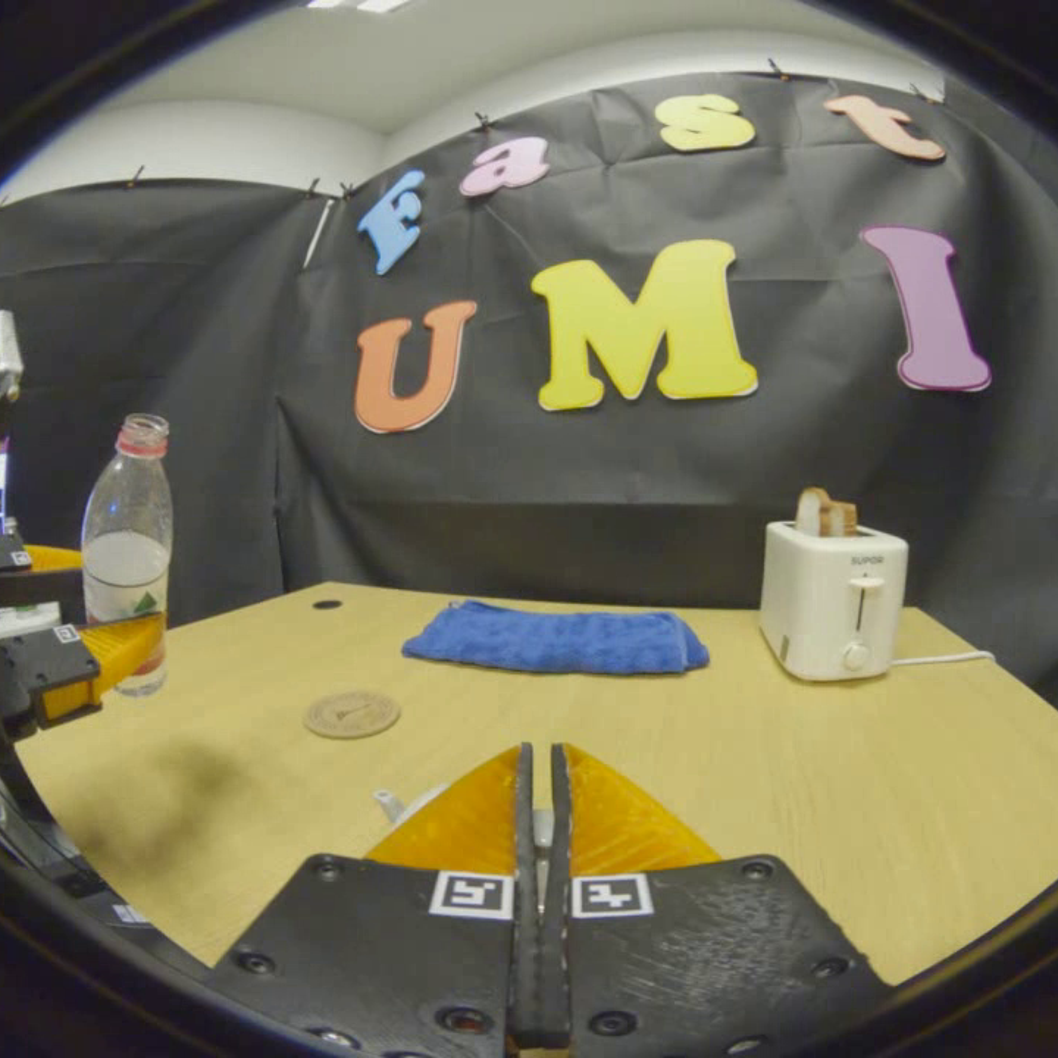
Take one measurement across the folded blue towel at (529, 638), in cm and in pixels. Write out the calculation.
Real size ≈ 35.6 cm
Opposite edges: (420, 632), (706, 649)
Size in pixels = √((706 - 420)² + (649 - 632)²) = 287 px
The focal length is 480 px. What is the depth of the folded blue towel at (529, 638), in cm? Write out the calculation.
Depth = focal length × real size / size in pixels = 480 × 35.6 / 287 = 59.5 cm
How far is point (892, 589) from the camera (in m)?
0.392
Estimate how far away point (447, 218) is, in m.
0.896
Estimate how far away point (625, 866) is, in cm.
7.8
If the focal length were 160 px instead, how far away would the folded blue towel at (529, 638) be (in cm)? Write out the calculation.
Depth = focal length × real size / size in pixels = 160 × 35.6 / 287 = 19.8 cm
